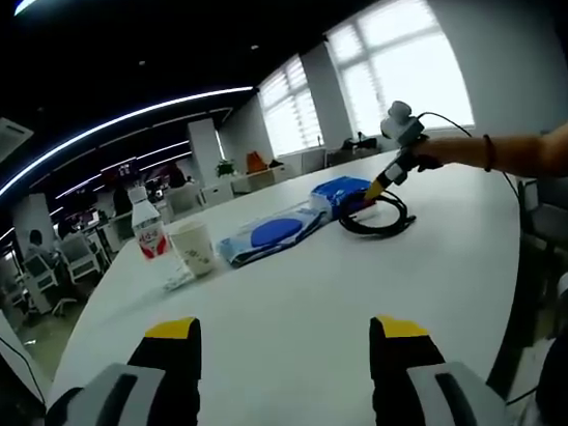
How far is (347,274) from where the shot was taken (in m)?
0.26

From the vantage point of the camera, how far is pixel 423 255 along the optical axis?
0.793 feet

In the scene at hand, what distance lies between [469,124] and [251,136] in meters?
4.83

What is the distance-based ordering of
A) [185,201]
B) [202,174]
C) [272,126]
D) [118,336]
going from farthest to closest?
[202,174], [272,126], [185,201], [118,336]

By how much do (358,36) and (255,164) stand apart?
2633 millimetres

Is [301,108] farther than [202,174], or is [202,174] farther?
[202,174]

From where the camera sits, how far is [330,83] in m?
2.92

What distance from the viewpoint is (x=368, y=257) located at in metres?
0.28

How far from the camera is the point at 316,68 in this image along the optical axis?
300.9cm

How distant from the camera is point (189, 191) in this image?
8.585ft

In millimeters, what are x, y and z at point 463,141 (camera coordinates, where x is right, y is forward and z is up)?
(319, 278, 131)

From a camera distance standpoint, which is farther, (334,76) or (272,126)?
(272,126)

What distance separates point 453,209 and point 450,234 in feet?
0.36

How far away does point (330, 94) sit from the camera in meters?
3.01

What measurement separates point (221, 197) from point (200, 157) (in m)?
2.80

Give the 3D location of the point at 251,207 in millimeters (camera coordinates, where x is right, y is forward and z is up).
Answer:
(-125, 833, 20)

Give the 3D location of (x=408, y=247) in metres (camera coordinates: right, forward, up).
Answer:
(0.177, 0.274, -0.048)

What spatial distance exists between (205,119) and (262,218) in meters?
5.68

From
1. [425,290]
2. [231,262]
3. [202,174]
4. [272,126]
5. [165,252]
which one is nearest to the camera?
[425,290]

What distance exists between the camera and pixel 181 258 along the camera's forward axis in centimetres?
34.8

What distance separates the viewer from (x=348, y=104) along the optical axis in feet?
9.35

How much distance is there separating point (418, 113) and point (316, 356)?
2.76 metres

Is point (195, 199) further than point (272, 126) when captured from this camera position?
No
